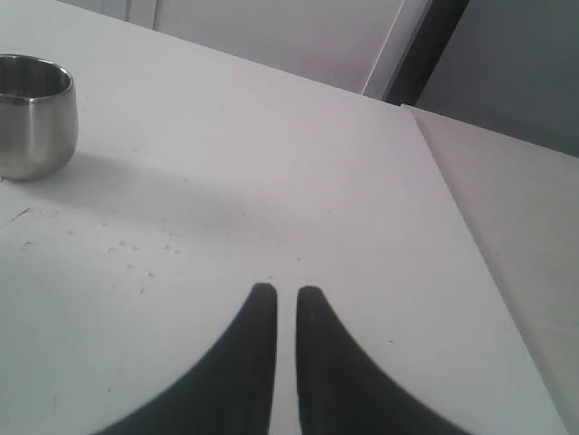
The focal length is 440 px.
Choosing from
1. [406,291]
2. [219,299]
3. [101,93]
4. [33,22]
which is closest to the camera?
[219,299]

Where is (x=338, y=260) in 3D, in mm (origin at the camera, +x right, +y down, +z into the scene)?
(45, 58, 404)

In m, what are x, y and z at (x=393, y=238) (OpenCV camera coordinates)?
(0.106, 0.043, 0.455)

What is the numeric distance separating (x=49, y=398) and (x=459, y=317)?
313 mm

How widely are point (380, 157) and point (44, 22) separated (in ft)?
1.696

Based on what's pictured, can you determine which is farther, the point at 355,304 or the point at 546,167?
the point at 546,167

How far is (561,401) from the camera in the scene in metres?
0.351

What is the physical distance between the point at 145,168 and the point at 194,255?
12.3cm

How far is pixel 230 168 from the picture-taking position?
1.557 feet

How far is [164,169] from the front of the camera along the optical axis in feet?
1.443

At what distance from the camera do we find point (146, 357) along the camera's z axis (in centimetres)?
27.8

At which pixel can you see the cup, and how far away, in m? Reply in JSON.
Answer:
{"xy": [34, 118], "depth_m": 0.319}

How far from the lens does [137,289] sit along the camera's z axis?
0.316 m

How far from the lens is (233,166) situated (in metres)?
0.480

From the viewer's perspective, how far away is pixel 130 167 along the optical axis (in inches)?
16.83

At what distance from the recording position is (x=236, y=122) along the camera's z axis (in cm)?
56.1

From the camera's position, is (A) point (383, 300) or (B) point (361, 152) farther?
(B) point (361, 152)

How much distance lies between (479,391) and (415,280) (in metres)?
0.108
